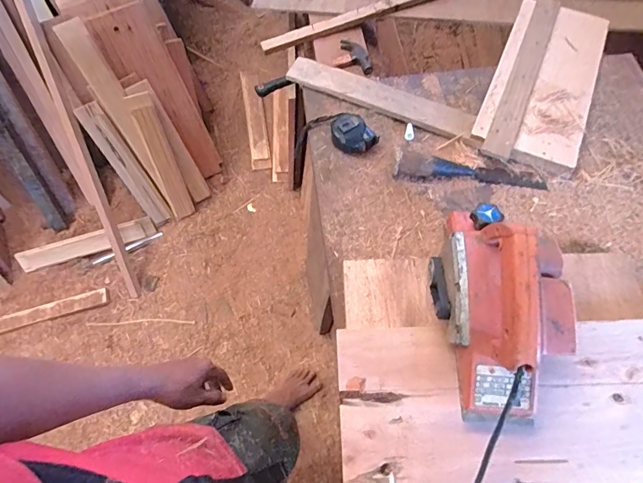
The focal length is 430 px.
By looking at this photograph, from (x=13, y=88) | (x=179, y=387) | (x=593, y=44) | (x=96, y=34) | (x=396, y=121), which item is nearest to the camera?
(x=179, y=387)

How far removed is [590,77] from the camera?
0.81 m

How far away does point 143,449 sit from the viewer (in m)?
0.45

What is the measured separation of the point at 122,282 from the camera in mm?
1628

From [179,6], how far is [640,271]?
255.3 centimetres

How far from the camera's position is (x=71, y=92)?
58.92 inches

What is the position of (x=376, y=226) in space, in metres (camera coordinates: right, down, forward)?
(0.084, -0.023, 0.658)

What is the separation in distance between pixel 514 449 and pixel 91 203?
1849 mm

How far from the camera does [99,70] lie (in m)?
1.40

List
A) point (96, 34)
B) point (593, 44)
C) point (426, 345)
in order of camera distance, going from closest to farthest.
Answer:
point (426, 345) → point (593, 44) → point (96, 34)

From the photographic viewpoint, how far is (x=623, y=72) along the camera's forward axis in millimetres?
832

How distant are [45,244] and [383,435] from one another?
1761 mm

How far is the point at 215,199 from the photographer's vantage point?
176.8 centimetres

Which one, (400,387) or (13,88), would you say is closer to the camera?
(400,387)

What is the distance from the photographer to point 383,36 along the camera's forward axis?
72.43 inches

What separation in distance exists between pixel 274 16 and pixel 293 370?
5.820ft

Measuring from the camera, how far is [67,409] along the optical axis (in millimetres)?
451

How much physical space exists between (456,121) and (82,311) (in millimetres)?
1496

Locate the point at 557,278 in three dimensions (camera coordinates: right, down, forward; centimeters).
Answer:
(26.9, 4.2, 49.2)

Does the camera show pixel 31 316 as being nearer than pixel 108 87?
No

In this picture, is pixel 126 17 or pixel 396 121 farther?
pixel 126 17

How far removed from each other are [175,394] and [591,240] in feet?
2.11

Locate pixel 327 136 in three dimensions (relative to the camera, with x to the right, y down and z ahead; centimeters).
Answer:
(1.1, -18.3, 75.0)
